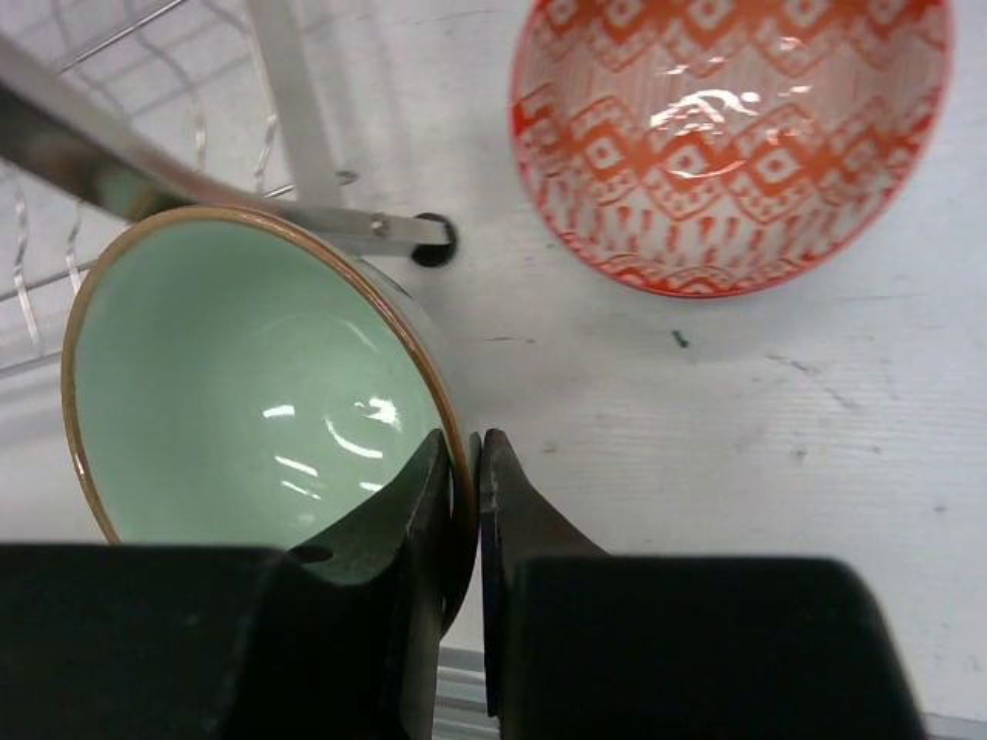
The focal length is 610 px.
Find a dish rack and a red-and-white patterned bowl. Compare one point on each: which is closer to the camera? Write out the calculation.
Dish rack: pixel (196, 88), depth ≈ 29.4 cm
Red-and-white patterned bowl: pixel (707, 145), depth ≈ 21.4 cm
Depths: 21.4 < 29.4
Answer: red-and-white patterned bowl
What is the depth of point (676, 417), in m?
0.245
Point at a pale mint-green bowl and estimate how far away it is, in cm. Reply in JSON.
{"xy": [255, 381], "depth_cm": 17.7}
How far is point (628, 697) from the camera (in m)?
0.030
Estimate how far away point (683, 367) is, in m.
0.241
